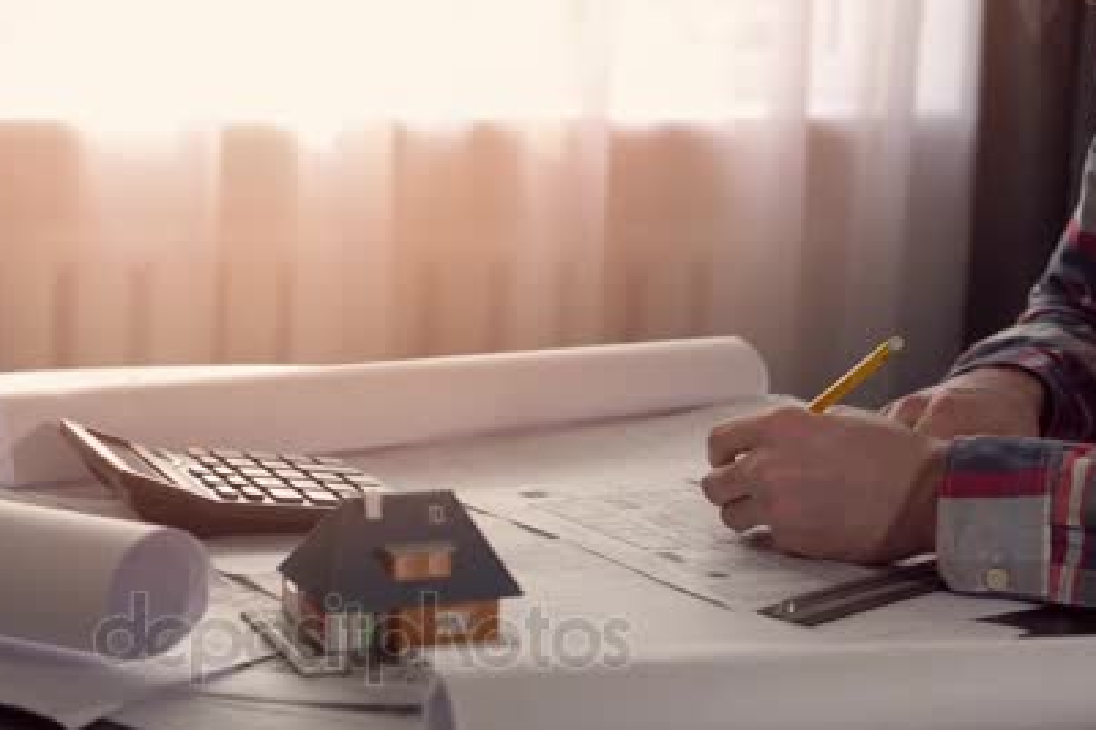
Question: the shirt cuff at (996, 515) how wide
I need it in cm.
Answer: 6 cm.

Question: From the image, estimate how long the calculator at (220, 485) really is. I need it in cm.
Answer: 20 cm.

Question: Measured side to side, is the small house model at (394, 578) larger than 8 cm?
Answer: Yes.

